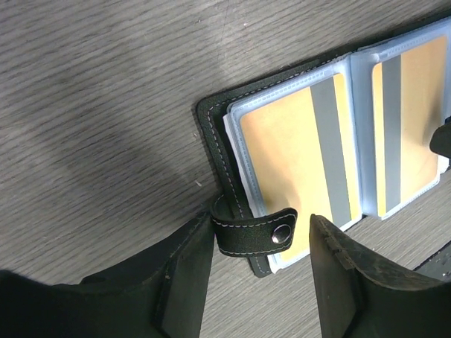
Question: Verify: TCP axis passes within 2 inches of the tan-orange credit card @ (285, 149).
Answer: Yes.

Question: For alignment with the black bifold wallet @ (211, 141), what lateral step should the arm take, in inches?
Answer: Left 0.8 inches.

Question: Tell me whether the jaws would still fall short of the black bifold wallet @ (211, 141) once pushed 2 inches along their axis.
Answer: No.

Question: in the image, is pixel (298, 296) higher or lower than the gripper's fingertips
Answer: Lower.

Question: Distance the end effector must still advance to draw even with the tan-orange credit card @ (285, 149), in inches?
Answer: ~0.8 inches.

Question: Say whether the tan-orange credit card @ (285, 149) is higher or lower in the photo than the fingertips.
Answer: Higher.

